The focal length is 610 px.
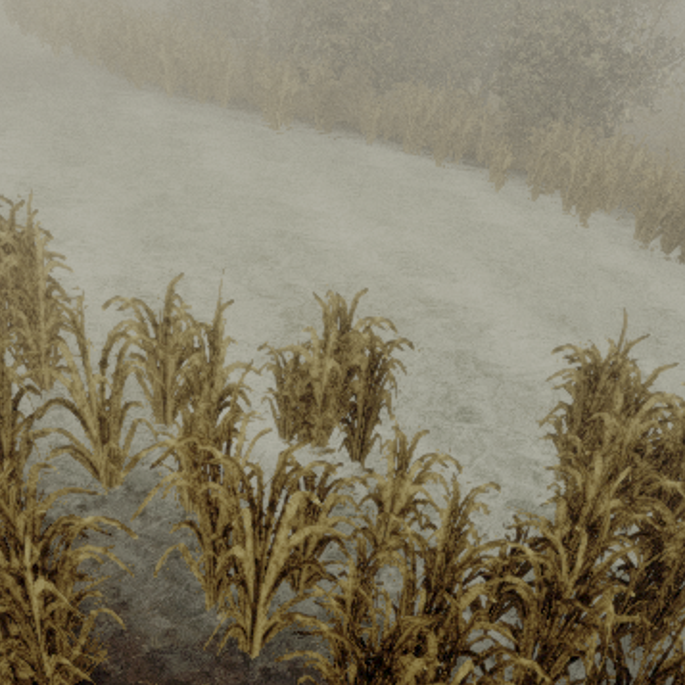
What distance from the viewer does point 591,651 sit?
10.2 ft

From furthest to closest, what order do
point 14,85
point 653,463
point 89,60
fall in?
point 89,60 > point 14,85 > point 653,463

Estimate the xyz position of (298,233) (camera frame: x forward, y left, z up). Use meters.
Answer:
(13.01, 0.85, 2.13)

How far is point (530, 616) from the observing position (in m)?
3.65

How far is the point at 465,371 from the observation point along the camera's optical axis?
889 centimetres

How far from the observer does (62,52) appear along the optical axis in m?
26.3

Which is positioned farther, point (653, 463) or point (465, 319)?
point (465, 319)

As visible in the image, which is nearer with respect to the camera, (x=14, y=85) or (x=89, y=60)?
(x=14, y=85)

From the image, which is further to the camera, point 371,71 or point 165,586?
point 371,71

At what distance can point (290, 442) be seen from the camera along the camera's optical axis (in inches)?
272

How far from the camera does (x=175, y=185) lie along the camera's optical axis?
47.7 feet

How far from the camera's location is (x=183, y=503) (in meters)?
5.45

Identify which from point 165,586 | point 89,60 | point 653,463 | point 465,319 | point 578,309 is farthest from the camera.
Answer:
point 89,60

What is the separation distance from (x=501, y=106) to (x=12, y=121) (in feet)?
45.6

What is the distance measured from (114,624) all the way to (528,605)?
312 centimetres

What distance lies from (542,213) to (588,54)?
5754mm

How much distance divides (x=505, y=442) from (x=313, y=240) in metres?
6.70

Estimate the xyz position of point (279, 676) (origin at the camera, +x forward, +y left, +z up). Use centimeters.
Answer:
(432, 47, -250)

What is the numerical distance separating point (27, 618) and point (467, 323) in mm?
8049

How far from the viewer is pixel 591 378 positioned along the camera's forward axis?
256 inches

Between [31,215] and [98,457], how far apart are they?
2.92m

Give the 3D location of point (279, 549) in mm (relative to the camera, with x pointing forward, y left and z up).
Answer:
(3890, 407, -1365)

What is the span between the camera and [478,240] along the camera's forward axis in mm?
14122
